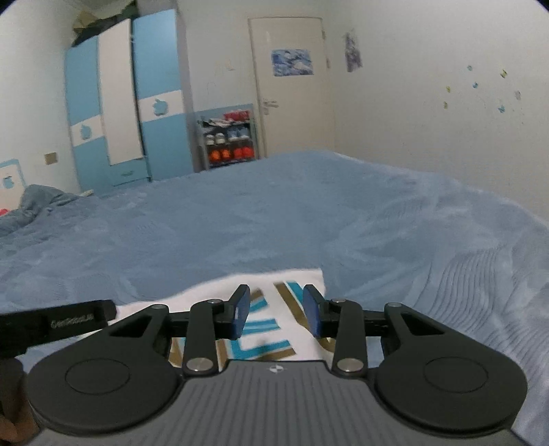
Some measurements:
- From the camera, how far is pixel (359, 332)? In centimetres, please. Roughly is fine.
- 7 centimetres
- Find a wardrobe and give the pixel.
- (130, 100)
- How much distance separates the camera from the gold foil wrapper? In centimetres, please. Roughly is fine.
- Not in frame
